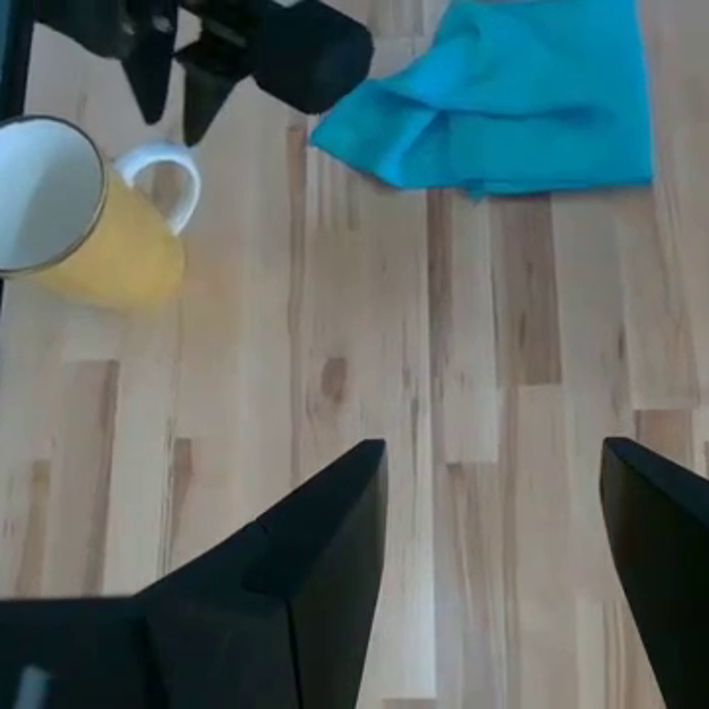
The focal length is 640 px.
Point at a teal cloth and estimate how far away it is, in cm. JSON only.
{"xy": [511, 117], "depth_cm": 44.6}
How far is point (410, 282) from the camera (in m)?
0.445
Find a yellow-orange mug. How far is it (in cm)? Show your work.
Pixel: (50, 219)
Endpoints: (52, 288), (86, 134)
Size in the image = √((86 - 52)² + (288 - 134)²) = 158 px
True size ≈ 9.0 cm
Depth = focal length · true size / size in the image = 640 · 9.0 / 158 = 36.5 cm
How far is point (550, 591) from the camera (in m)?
0.404
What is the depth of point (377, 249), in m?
0.451
